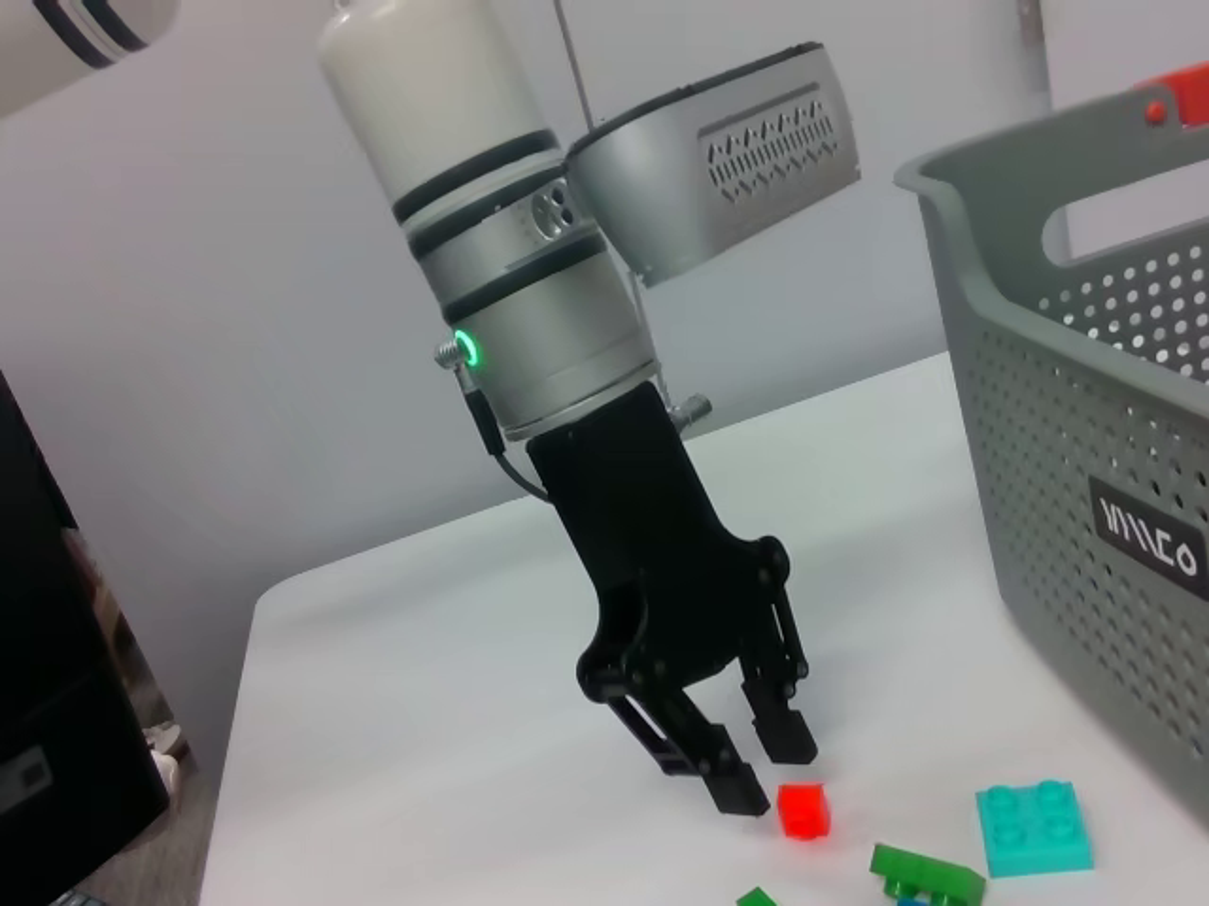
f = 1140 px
**check: width of the red block located at 803,810 < 2 inches?**
yes

